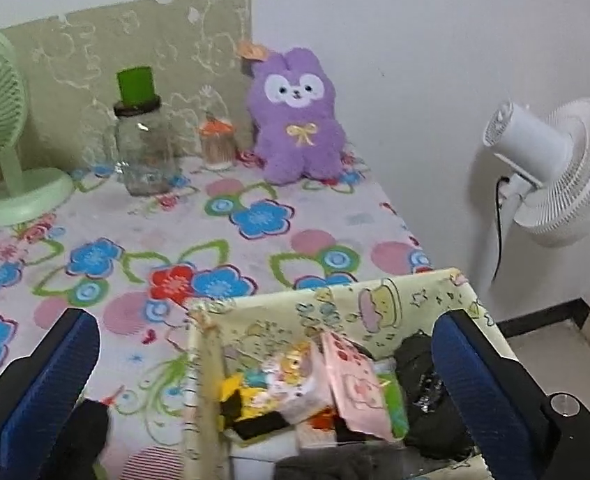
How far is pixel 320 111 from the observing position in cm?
62.4

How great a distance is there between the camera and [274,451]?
0.891 ft

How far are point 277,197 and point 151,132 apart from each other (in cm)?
20.5

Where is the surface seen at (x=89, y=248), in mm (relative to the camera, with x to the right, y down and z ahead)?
(-263, 16, 510)

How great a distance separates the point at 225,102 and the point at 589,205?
25.37 inches

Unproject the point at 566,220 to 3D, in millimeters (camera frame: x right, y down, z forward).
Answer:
(458, -20, 621)

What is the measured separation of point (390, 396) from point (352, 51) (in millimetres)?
598

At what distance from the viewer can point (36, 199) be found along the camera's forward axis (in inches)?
23.10

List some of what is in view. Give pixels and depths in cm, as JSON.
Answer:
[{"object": "green lid", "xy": [137, 86], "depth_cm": 54.2}, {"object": "white floor fan", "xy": [554, 162], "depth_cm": 65.1}, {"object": "small orange-lidded jar", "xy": [218, 141], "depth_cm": 65.4}, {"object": "purple plush bunny", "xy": [300, 117], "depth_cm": 61.4}, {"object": "pink tissue pack", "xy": [354, 389], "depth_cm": 25.4}, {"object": "flowered table", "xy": [127, 274], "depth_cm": 46.6}]

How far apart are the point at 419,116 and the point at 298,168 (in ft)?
1.00

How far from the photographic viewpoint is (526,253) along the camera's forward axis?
104.4cm

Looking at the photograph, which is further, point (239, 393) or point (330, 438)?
point (239, 393)

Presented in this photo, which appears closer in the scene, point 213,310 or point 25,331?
point 213,310

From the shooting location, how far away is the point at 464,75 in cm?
74.1

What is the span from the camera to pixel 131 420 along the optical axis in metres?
0.31

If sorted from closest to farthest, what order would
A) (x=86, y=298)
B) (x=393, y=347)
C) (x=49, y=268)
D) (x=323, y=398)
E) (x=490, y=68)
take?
1. (x=323, y=398)
2. (x=393, y=347)
3. (x=86, y=298)
4. (x=49, y=268)
5. (x=490, y=68)

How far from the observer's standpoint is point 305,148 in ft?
2.02

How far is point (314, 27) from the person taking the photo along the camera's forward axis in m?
0.66
